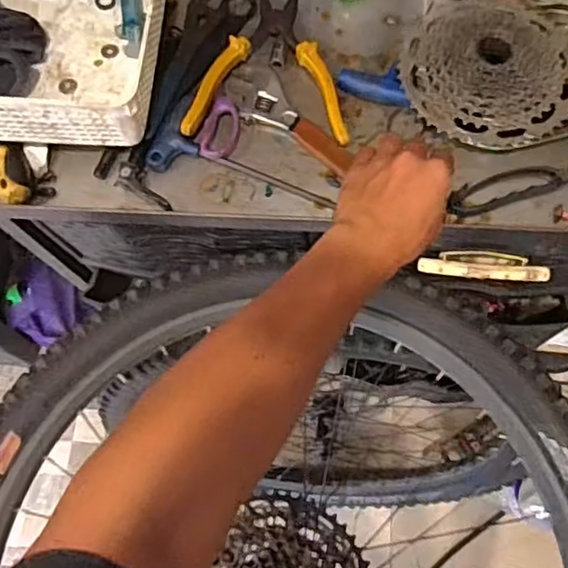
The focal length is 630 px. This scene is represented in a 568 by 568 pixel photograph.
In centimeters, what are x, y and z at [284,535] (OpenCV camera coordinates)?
(0.3, 23.2, 62.6)

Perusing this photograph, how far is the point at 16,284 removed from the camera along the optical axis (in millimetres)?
1256

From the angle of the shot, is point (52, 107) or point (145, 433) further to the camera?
point (52, 107)

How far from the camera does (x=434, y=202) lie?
0.474 meters

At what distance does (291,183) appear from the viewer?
60.0cm

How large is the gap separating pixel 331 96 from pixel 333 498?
891 mm

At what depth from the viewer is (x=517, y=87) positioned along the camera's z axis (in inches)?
22.24

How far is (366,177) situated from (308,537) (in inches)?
13.83

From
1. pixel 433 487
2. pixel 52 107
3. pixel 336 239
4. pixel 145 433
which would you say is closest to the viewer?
pixel 145 433

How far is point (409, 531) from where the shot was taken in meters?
1.262

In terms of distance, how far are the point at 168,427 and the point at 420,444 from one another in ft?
3.441

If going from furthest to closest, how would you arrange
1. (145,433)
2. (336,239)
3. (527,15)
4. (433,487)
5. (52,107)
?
(433,487) > (527,15) > (52,107) > (336,239) > (145,433)

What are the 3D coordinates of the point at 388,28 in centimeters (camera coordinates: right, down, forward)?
(11.7, -28.6, 66.3)

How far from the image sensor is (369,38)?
0.658m

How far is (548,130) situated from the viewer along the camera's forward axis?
1.865ft

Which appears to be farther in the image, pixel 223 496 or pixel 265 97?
pixel 265 97

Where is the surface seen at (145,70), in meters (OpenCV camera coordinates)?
(-0.125, -0.195, 0.556)

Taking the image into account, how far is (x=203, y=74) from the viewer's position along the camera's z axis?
62.7 cm

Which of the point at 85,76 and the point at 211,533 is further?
the point at 85,76

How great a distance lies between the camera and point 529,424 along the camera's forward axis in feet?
2.081

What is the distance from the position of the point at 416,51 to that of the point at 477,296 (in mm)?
352

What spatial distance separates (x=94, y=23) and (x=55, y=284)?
71.8cm

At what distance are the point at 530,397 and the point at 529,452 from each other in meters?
0.053
